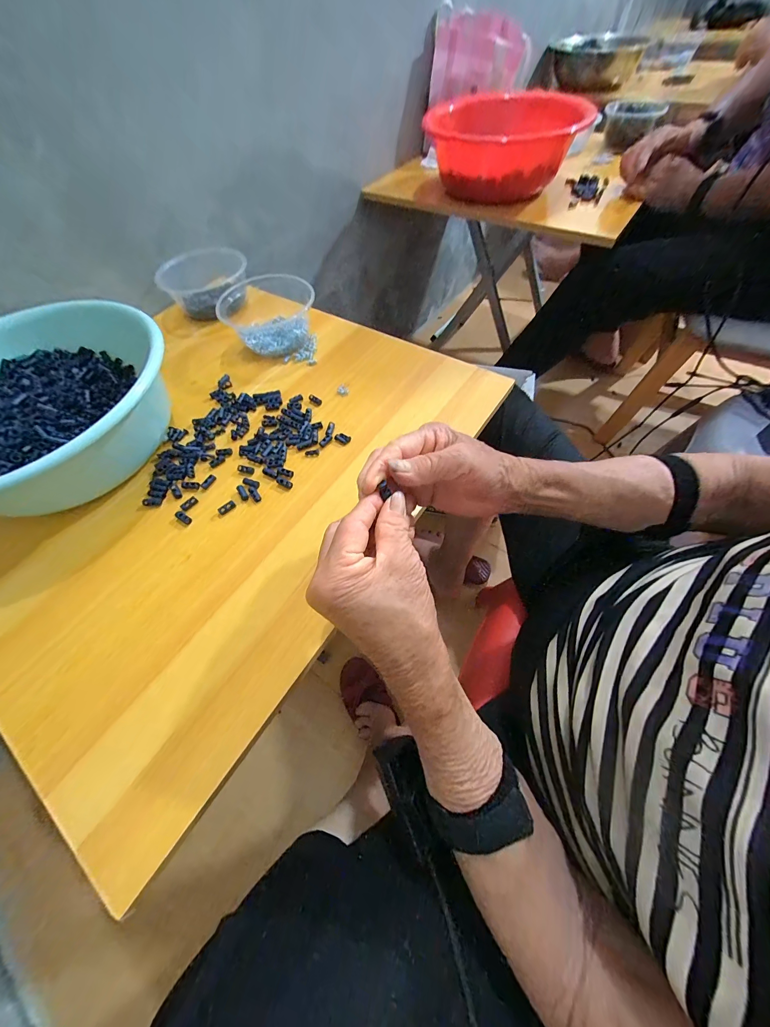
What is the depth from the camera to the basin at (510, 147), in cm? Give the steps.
Opposite edges: (422, 128), (597, 116)
Real size parallel to the image plane: about 38.9 cm
Size in the image = sqrt((597 - 422)^2 + (128 - 116)^2) = 175 px
Focal length: about 320 px
Distance = focal length * real size / size in the image = 320 * 38.9 / 175 = 71.1 cm
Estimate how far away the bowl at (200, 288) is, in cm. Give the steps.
Opposite edges: (154, 277), (245, 277)
Real size parallel to the image plane: about 15.4 cm
Size in the image = 245 - 154 = 91 px
Distance = focal length * real size / size in the image = 320 * 15.4 / 91 = 54.2 cm
